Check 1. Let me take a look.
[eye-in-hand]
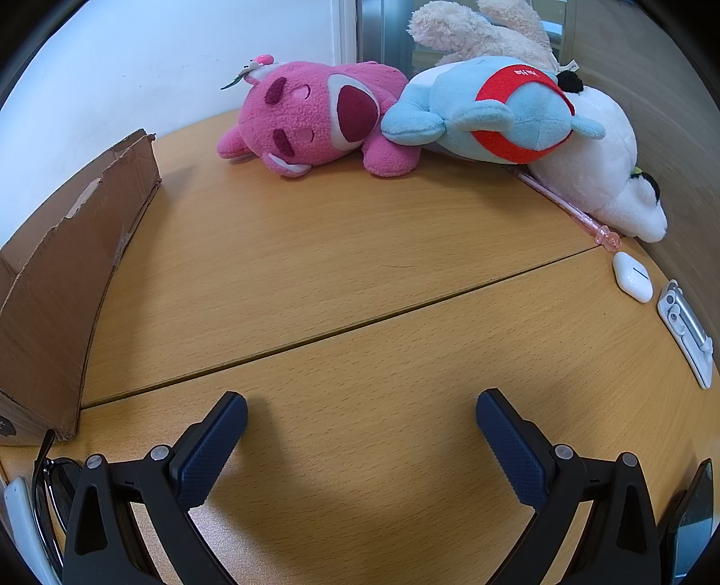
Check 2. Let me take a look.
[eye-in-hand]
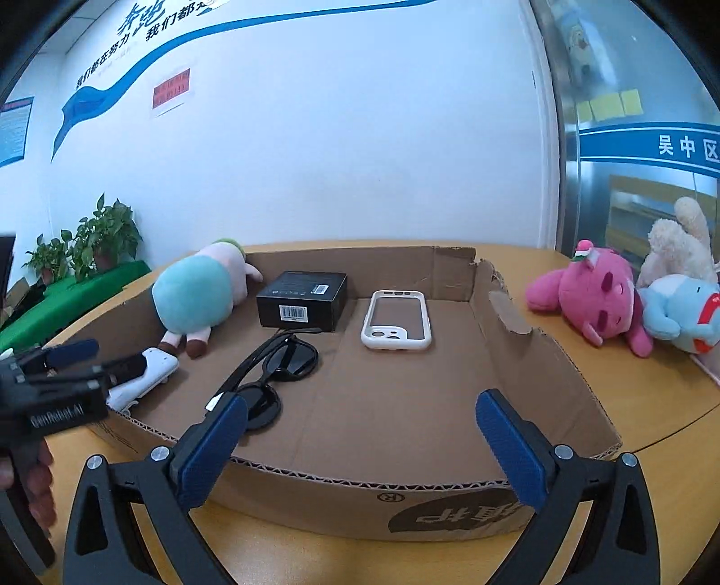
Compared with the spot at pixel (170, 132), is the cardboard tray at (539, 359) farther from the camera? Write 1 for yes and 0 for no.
0

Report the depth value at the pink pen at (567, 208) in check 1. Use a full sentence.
Relative to the camera, the pink pen at (567, 208) in check 1 sits at a depth of 19.2 cm.

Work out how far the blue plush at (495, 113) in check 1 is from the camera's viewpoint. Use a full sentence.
In camera coordinates, the blue plush at (495, 113) in check 1 has a depth of 13.2 cm.

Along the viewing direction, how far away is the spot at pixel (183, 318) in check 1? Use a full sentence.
The spot at pixel (183, 318) in check 1 has a depth from the camera of 13.2 cm.

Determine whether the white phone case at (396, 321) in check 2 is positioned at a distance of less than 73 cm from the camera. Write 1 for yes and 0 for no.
1

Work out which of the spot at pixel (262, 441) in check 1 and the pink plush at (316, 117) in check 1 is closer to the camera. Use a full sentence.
Weighing the spot at pixel (262, 441) in check 1 against the pink plush at (316, 117) in check 1 for camera distance, the nearer is the spot at pixel (262, 441) in check 1.

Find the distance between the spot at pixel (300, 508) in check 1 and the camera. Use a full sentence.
The spot at pixel (300, 508) in check 1 sits 8.4 cm from the camera.

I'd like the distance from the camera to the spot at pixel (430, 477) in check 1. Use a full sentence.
The depth of the spot at pixel (430, 477) in check 1 is 9.1 cm.

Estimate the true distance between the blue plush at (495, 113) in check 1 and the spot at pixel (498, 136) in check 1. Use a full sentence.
The estimated distance from the spot at pixel (498, 136) in check 1 to the blue plush at (495, 113) in check 1 is 2.4 cm.

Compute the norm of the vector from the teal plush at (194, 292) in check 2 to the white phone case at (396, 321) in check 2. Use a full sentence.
A straight line from the teal plush at (194, 292) in check 2 to the white phone case at (396, 321) in check 2 would be 23.4 cm long.

